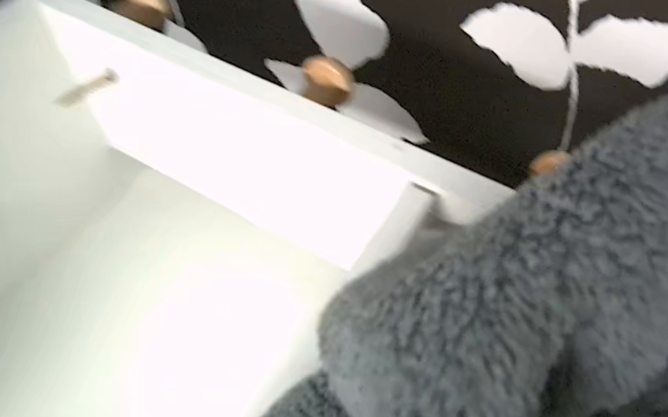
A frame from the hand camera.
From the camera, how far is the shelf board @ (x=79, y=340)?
roughly 291 mm
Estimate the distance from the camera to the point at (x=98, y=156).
roughly 310 mm
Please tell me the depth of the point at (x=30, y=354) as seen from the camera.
roughly 291 mm
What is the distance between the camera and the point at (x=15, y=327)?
roughly 299 mm
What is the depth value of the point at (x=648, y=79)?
roughly 332 mm
